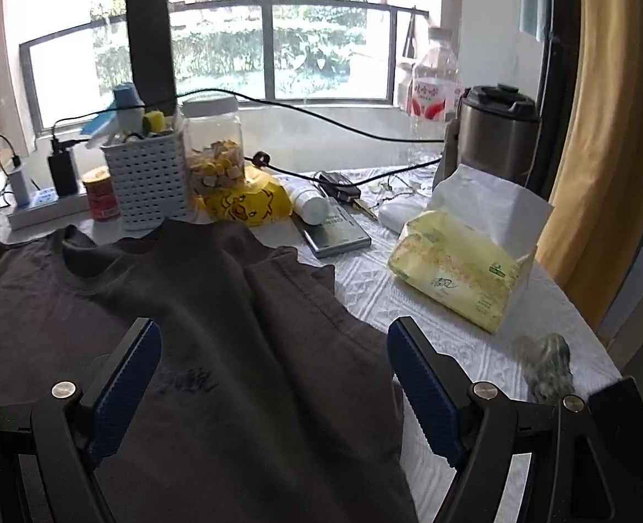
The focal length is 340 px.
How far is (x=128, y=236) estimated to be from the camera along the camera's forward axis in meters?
0.361

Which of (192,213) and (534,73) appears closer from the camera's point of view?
(192,213)

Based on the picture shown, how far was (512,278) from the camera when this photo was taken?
239mm

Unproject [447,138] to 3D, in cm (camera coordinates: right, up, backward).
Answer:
(14.1, 12.9, -33.8)

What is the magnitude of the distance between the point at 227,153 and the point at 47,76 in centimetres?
198.3

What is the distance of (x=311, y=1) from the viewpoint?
4.854ft

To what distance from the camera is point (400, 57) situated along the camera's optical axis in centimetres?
177.5

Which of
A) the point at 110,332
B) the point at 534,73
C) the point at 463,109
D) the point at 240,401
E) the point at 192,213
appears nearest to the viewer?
the point at 240,401

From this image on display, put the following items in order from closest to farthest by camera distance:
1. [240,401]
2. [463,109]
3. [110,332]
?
[240,401], [110,332], [463,109]

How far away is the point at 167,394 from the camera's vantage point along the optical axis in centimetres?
20.5

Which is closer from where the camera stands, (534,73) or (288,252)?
(288,252)

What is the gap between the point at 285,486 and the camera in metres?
0.160

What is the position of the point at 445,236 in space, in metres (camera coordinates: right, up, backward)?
(0.110, 0.020, -0.287)

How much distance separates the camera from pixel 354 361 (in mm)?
223

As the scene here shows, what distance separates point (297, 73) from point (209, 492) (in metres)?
1.993

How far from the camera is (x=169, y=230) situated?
33.7 cm

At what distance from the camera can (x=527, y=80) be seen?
1443 millimetres

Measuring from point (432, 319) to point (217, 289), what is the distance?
0.181 meters

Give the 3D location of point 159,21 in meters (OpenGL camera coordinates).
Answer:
(-0.218, 0.335, -0.350)

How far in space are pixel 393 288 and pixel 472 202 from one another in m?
0.107

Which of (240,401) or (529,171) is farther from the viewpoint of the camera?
(529,171)

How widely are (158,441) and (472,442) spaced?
0.191m

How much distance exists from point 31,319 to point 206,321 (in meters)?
0.187
